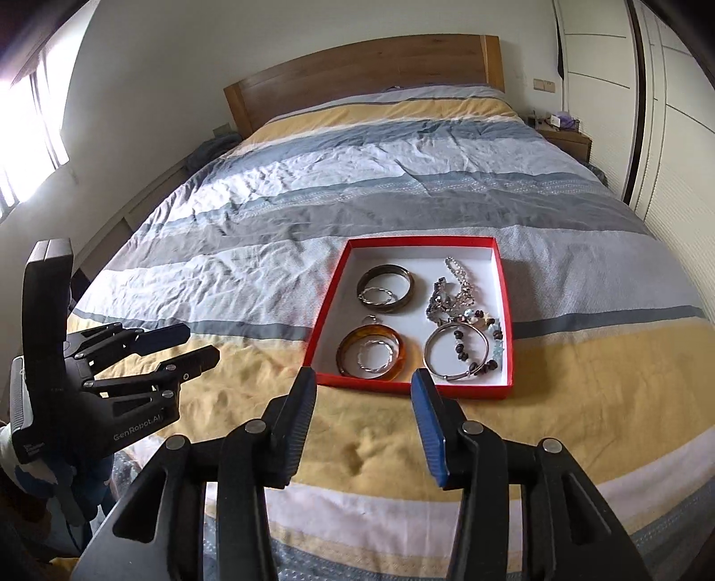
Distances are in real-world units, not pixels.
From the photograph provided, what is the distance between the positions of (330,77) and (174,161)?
4.143 ft

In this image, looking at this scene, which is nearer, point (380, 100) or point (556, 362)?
point (556, 362)

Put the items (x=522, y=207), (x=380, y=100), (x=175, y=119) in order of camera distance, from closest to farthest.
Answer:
(x=522, y=207) → (x=380, y=100) → (x=175, y=119)

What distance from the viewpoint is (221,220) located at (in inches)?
25.95

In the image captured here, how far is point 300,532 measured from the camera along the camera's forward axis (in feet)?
0.572

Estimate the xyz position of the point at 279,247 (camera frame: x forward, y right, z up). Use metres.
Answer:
(0.474, -0.151, 0.103)

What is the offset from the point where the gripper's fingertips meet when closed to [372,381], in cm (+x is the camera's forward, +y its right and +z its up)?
(11.6, 0.6, -3.3)

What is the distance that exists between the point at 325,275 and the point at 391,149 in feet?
1.923

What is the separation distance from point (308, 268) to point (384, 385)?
0.243 metres

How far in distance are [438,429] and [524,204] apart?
497 millimetres

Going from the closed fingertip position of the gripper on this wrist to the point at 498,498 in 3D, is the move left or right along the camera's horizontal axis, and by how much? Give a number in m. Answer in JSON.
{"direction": "right", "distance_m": 0.031}

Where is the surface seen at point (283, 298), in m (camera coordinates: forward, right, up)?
(0.388, -0.116, 0.009)

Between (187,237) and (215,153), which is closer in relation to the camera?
(187,237)

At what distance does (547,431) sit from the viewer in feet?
0.633

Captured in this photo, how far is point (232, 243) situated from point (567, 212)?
2.238 feet

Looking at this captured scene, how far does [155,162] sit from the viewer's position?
1.317 m

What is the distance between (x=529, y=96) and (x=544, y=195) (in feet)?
5.057

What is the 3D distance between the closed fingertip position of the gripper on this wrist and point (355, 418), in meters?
0.142

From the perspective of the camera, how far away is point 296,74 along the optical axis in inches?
50.33

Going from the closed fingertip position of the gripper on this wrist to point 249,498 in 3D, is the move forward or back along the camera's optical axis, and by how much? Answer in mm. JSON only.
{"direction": "back", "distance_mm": 81}

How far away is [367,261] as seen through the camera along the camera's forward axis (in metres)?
0.398

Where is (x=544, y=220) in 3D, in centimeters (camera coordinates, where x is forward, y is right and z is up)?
(38.4, 31.0, 14.4)

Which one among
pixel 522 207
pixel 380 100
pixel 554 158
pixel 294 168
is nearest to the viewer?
pixel 522 207

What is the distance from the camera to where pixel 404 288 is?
35.2cm

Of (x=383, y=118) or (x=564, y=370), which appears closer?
(x=564, y=370)

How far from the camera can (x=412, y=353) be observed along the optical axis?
0.292 m

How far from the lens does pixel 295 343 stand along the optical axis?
33.1 cm
